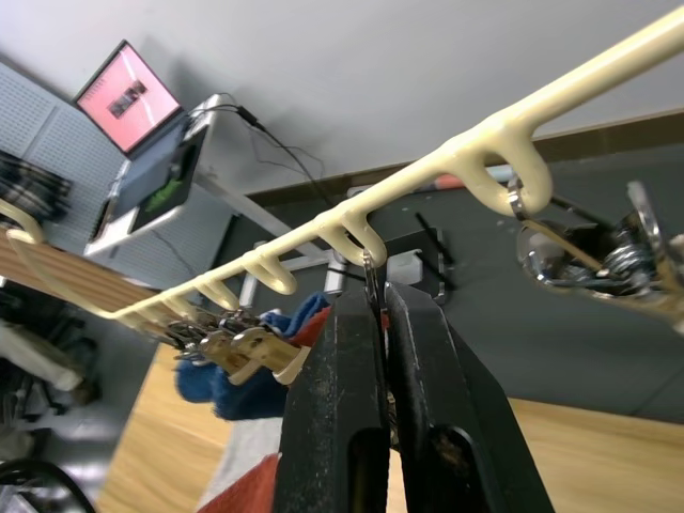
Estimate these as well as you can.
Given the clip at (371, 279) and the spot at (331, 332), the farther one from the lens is the clip at (371, 279).
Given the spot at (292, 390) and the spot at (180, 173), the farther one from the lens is the spot at (180, 173).
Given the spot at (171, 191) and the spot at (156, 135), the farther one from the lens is the spot at (156, 135).
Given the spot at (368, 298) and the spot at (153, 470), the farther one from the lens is the spot at (153, 470).
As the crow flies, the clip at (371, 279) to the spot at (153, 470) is 57.9 centimetres.
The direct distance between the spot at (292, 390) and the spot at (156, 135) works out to 135.9 centimetres.
